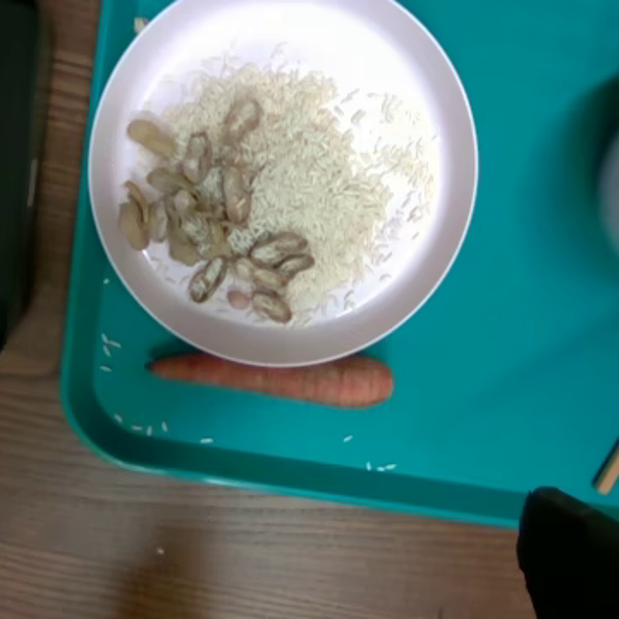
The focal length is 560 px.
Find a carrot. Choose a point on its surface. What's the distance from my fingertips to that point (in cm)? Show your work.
Where the fingertips would meet: pixel (250, 508), depth ~ 9.5 cm
Carrot: pixel (348, 384), depth ~ 28.8 cm
Forward = object depth - fingertip depth = 28.8 - 9.5 = 19.3 cm
Right of the fingertips ~ 4.8 cm
Down from the fingertips ~ 0.4 cm
Distance = sqrt(forward**2 + right**2 + down**2) = sqrt(19.3**2 + 4.8**2 + 0.4**2) = 19.9 cm
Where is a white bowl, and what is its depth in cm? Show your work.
Pixel: (355, 40)
Edge pixels: (90, 183), (475, 183)
Size in the image = 475 - 90 = 385 px
Real size ~ 18.7 cm
Distance from the camera = focal length * real size / size in the image = 560 * 18.7 / 385 = 27.2 cm
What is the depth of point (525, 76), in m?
0.28
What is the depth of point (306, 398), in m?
0.29
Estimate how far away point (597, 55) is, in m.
0.28
